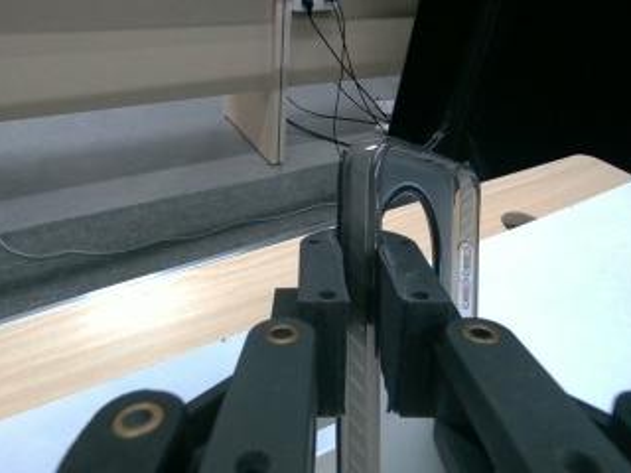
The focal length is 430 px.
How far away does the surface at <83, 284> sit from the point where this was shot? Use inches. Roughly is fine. 48in
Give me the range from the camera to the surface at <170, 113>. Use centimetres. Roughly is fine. 210cm
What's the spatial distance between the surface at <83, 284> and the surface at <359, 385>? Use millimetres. 1310mm
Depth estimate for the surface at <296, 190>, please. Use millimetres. 1660mm
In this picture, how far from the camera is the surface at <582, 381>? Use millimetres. 292mm
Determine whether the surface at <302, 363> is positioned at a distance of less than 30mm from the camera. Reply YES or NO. NO
